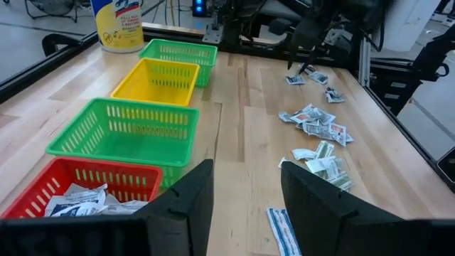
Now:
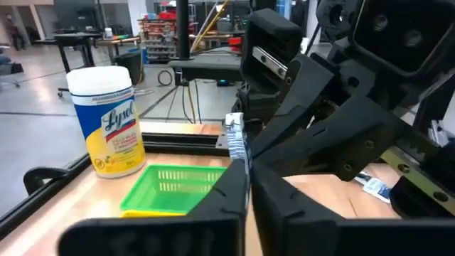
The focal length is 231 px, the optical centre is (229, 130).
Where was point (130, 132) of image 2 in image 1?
[134, 13]
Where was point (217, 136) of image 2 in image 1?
[203, 35]
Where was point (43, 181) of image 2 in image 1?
[58, 47]
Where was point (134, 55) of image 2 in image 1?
out of view
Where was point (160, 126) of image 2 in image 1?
[151, 24]
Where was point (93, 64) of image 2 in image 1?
out of view
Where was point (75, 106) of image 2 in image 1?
out of view
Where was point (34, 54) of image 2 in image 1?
out of view
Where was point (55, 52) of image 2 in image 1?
out of view
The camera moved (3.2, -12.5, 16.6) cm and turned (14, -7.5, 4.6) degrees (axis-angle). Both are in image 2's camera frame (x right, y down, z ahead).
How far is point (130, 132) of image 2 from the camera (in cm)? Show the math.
In image 1: (134, 13)
Lens distortion: small
Corrected for the turn = (134, 13) rotated by (-14, 7.5, -4.6) degrees = (168, 86)
Disparity in y = 86 − 132 = -46 px
Pixels from centre = 86 − 130 = -44 px
Depth = (focal length × move down − pixels from centre × move ahead) / disparity = (231 × (-12.5) − (-44) × 16.6) / (-46) = (-2887.5 − (-730.4)) / (-46) = -2157.1 / (-46) = 46.9 cm
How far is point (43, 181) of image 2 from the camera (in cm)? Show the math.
In image 1: (58, 47)
Lens distortion: small
Corrected for the turn = (58, 47) rotated by (-14, 7.5, -4.6) degrees = (104, 122)
Disparity in x = 104 − 43 = 61 px
Pixels from centre = 104 − 229 = -125 px
Depth = (focal length × move right − pixels from centre × move ahead) / disparity = (231 × 3.2 − (-125) × 16.6) / 61 = (739.2 − (-2075)) / 61 = 2814.2 / 61 = 46.1 cm
